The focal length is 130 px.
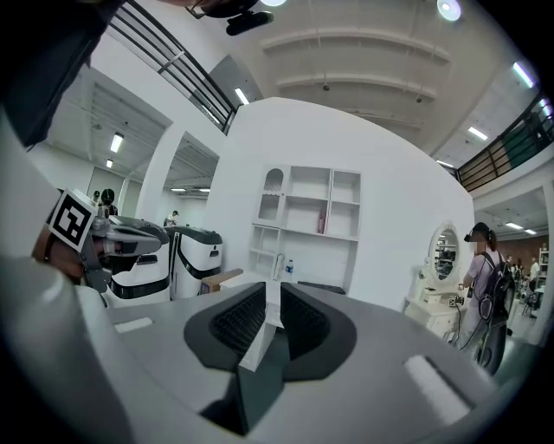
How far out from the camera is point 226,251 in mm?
1679

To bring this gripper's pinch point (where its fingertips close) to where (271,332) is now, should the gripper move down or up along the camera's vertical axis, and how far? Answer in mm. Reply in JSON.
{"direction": "down", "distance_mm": 1003}

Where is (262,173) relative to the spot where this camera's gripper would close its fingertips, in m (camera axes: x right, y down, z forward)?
(-0.143, -0.540, 1.215)

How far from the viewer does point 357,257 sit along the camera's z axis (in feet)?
3.29

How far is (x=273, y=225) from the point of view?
1.21 m

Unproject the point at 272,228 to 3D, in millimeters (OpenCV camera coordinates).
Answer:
(-45, 77, 1221)

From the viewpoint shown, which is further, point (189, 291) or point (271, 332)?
point (189, 291)

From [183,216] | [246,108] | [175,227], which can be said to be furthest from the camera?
[183,216]

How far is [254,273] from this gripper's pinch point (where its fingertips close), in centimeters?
129.7

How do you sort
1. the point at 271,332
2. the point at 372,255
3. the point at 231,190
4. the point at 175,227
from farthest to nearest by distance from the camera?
the point at 231,190 > the point at 175,227 > the point at 372,255 > the point at 271,332

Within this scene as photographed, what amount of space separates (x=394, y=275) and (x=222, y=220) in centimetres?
222.3

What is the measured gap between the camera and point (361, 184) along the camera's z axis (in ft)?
3.47

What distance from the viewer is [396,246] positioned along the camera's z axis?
3.466 ft

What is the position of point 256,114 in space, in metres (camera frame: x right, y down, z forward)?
(-0.373, -1.946, 1.993)

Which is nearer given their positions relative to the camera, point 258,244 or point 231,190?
point 258,244

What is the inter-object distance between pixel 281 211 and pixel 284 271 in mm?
585

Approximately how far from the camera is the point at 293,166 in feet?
4.15

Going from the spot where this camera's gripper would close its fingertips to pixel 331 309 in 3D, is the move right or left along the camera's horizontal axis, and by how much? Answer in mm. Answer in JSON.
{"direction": "right", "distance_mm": 39}

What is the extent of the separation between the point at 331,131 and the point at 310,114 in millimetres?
503

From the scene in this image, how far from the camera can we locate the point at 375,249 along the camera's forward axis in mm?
1127

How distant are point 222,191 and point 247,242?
2.969ft

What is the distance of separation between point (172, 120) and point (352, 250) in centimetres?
263.2

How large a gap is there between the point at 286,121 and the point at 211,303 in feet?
7.52

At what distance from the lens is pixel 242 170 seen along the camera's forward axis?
5.964 ft

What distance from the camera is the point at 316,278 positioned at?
128.8 cm

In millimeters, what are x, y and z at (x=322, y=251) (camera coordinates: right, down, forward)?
(483, 327, 1327)
